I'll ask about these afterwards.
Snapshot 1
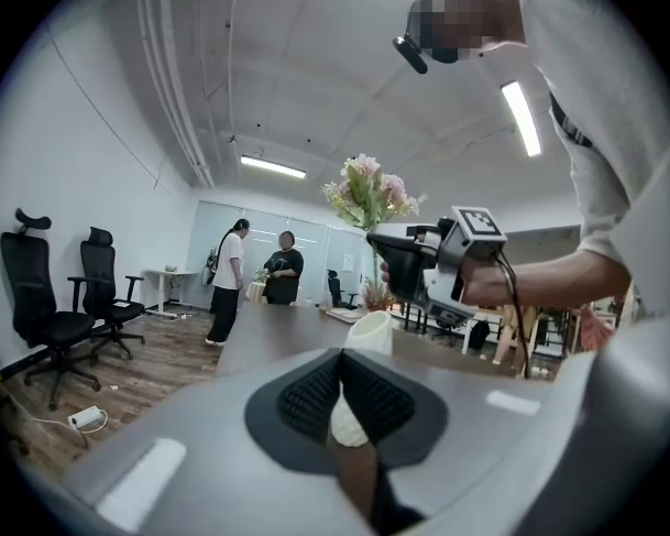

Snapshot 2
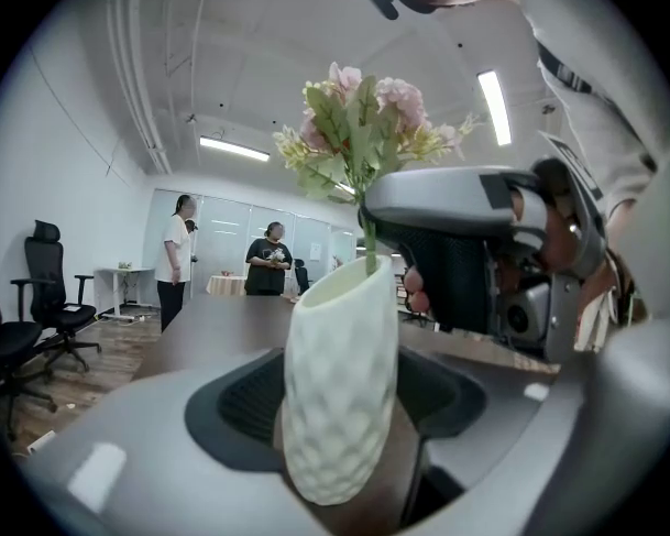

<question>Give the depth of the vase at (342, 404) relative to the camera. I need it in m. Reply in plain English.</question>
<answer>The vase at (342, 404) has a depth from the camera of 0.06m.</answer>
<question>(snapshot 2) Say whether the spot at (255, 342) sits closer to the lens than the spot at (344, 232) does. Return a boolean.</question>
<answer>True</answer>
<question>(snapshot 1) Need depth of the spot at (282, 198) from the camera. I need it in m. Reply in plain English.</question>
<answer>The z-distance from the camera to the spot at (282, 198) is 3.83m.</answer>
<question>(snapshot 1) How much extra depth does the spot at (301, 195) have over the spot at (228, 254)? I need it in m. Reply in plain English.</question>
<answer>The extra depth of the spot at (301, 195) over the spot at (228, 254) is 2.21m.</answer>
